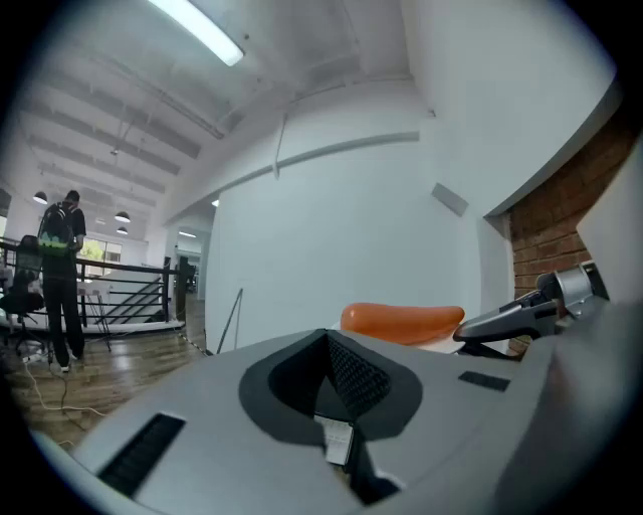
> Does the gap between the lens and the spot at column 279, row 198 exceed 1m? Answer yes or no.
Yes.
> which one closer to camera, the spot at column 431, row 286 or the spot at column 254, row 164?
the spot at column 431, row 286
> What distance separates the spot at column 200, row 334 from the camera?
Looks like 1.93m.
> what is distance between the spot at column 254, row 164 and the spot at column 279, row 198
The distance is about 0.62m.
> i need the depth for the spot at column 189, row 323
Maybe 2.23m.
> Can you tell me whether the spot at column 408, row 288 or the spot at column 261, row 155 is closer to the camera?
The spot at column 408, row 288.
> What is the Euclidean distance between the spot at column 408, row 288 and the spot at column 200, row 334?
They're about 2.95m apart.
